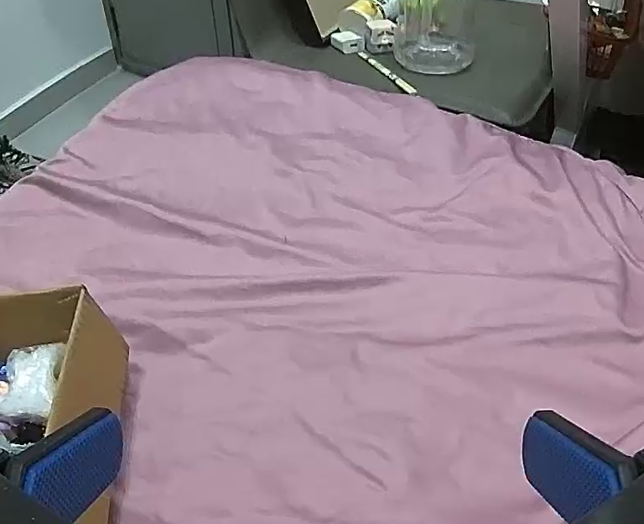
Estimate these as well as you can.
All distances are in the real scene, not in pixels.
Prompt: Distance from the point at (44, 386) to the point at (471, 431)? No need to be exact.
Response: 31 centimeters

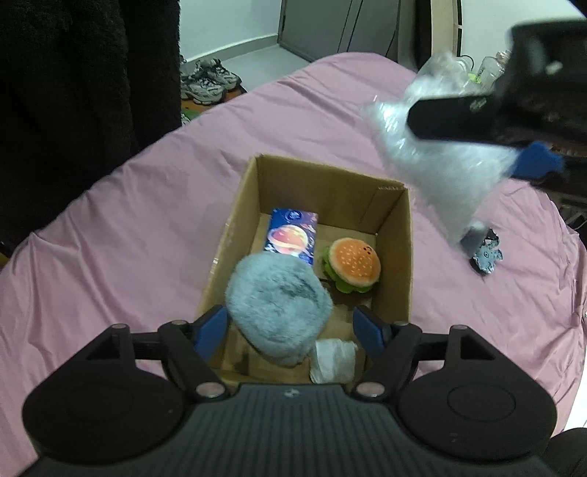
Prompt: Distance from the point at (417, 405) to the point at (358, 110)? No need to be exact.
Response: 47 centimeters

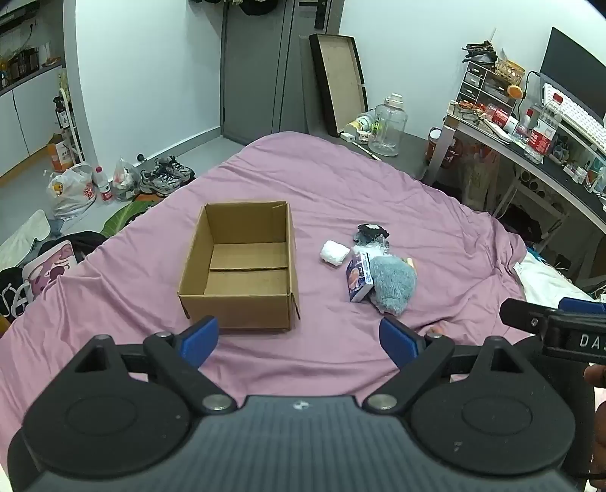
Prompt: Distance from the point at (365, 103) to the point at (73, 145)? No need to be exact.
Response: 168 centimeters

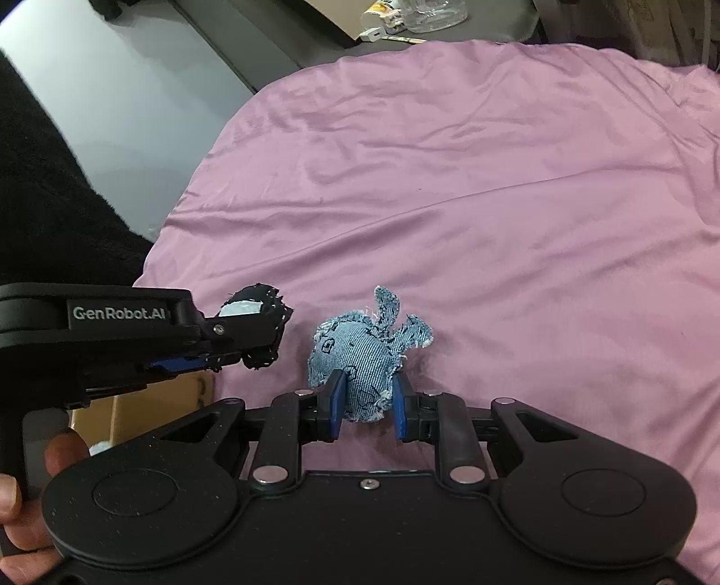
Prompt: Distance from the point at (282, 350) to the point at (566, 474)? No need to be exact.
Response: 22 centimeters

